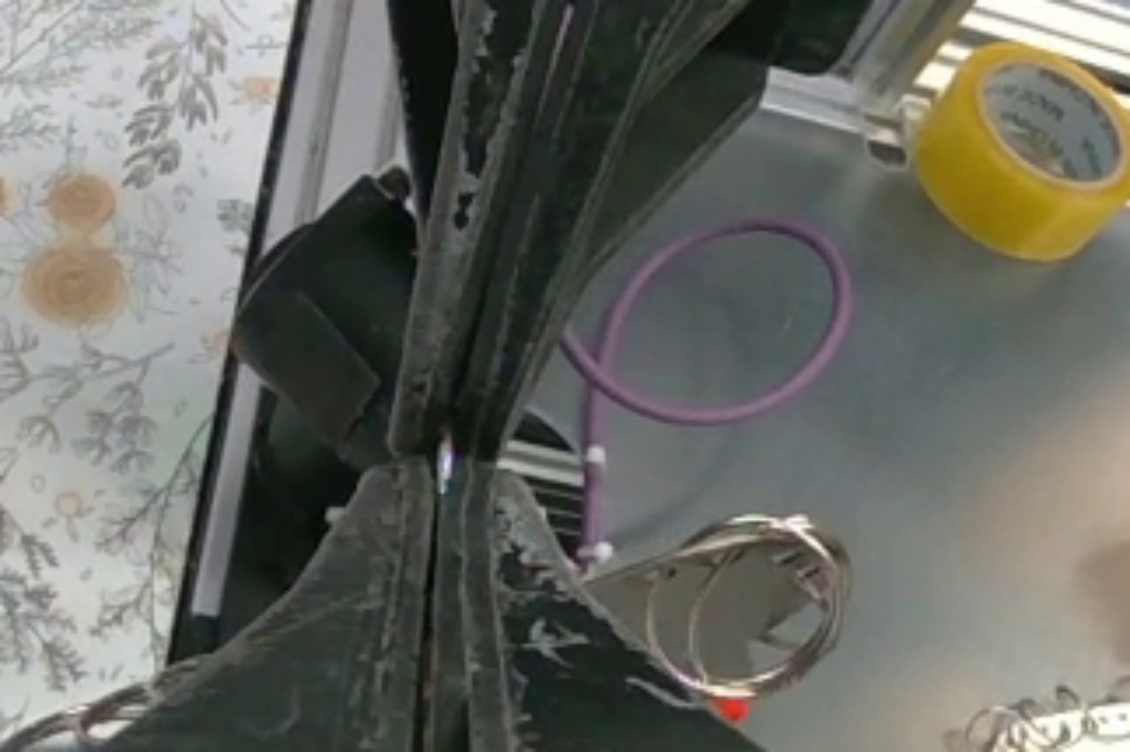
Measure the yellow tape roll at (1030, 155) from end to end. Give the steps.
True span ≈ 10.0 cm
Edges: (944, 91), (1109, 215)
Apparent span = √((1109 - 944)² + (215 - 91)²) = 206 px
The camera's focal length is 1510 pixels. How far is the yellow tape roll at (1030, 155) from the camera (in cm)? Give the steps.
Distance from the camera = focal length · true span / apparent span = 1510 · 10.0 / 206 = 73.3 cm
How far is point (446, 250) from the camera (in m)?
0.144
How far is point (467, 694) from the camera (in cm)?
8.9
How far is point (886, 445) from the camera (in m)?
0.664
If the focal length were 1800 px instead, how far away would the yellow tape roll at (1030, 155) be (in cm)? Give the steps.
Distance from the camera = focal length · true span / apparent span = 1800 · 10.0 / 206 = 87.4 cm
